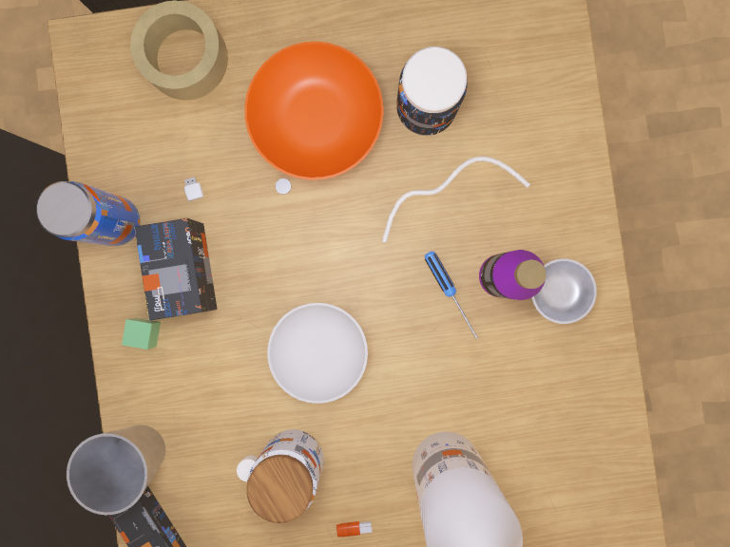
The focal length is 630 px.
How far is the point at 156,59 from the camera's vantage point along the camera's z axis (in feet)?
2.670

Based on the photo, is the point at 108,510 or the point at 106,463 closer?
the point at 108,510

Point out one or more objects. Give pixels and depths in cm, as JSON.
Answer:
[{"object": "bowl", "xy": [314, 110], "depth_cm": 80.9}, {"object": "jar", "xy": [431, 90], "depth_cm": 69.6}, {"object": "cup", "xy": [114, 468], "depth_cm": 79.1}]

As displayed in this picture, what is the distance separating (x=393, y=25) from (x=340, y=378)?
462 mm

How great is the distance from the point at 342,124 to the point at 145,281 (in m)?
0.313

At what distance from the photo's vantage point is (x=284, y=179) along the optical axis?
0.811m

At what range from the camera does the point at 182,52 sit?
0.817m

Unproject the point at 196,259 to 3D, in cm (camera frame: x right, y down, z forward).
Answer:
(-20.2, -1.6, 75.2)

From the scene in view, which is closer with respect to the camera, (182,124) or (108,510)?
(108,510)

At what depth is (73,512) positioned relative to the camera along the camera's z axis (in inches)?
52.36

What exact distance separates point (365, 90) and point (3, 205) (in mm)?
841

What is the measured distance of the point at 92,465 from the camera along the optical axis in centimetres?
75.4

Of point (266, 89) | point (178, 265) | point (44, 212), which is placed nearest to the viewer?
point (44, 212)

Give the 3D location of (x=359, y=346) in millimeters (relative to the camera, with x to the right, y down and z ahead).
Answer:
(-7, 92, 791)

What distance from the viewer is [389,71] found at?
2.665 ft

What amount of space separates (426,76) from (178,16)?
1.067 feet

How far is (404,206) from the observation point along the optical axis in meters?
0.810

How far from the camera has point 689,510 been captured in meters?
1.609
